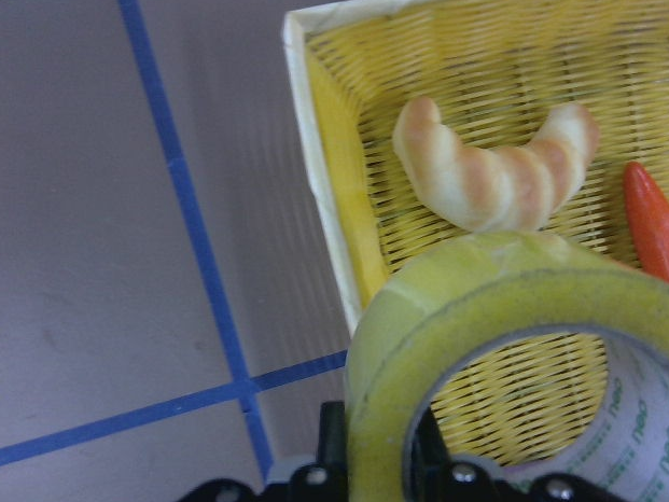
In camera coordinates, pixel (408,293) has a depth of 0.141m.
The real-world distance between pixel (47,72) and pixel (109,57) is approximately 0.032m.
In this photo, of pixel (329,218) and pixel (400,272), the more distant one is pixel (329,218).
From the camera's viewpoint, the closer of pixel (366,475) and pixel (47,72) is pixel (366,475).
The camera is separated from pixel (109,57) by 0.264m.
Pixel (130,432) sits 0.288m from the camera.
